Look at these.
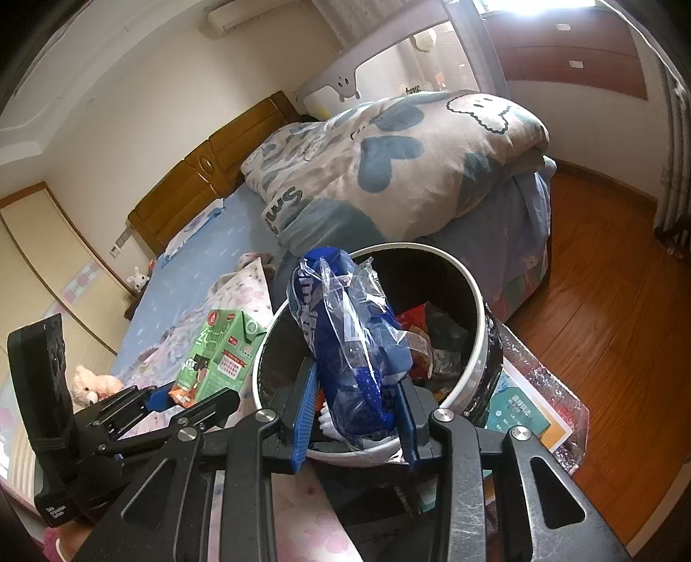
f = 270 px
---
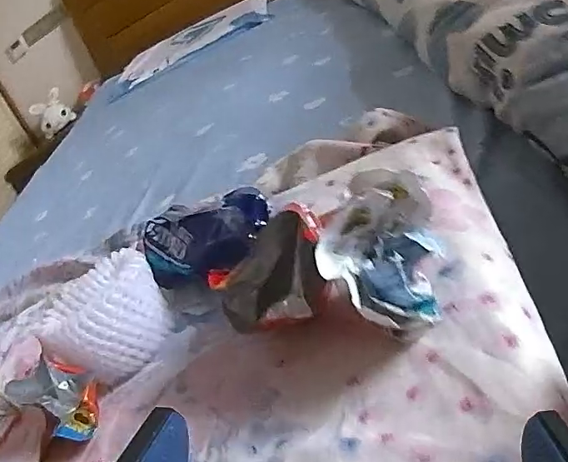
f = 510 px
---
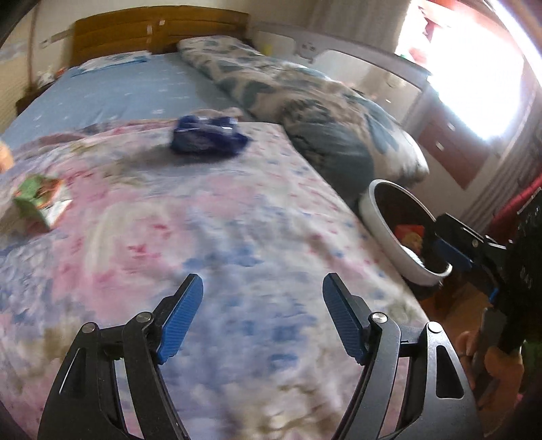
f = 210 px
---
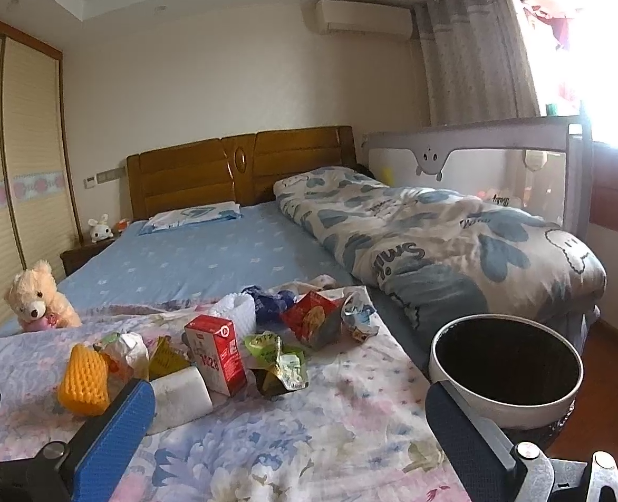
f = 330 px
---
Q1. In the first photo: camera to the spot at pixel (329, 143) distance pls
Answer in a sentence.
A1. It's roughly 29.1 inches from the lens.

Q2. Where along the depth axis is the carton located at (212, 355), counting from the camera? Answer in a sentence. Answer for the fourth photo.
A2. That's 12.6 inches.

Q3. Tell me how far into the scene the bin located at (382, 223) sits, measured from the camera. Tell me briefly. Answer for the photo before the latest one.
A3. Maybe 9.4 inches.

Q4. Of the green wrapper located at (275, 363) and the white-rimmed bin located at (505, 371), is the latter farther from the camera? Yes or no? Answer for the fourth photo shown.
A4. yes

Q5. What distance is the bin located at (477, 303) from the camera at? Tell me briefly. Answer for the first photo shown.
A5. 6.4 inches, roughly.

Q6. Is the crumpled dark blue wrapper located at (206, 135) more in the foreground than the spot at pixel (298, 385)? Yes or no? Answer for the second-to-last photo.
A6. no

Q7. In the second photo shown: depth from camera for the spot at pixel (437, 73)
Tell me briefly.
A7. 25.7 inches.

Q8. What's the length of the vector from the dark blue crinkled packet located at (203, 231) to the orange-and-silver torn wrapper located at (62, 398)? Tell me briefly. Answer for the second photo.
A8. Close to 5.3 inches.

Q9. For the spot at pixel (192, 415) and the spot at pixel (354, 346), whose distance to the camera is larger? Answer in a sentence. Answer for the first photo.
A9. The spot at pixel (192, 415) is the more distant one.

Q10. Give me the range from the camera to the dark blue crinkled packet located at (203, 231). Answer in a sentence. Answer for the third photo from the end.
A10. It's 12.4 inches away.

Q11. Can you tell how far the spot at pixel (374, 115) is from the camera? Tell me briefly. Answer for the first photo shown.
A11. Somewhere near 23.9 inches.

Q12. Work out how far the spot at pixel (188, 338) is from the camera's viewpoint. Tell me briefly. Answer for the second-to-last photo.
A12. About 5.0 inches from the camera.

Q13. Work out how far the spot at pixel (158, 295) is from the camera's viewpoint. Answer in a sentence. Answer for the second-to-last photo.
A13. It's 5.6 inches away.

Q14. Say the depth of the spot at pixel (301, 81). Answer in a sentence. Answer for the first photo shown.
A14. The camera is 69.5 inches from the spot at pixel (301, 81).

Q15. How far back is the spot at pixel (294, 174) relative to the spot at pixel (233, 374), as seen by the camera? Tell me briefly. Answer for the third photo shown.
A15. Just about 6.8 inches.

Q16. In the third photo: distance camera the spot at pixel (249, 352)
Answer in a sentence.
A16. I'd say 5.1 inches.

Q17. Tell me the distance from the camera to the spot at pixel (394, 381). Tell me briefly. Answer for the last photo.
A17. Around 13.0 inches.

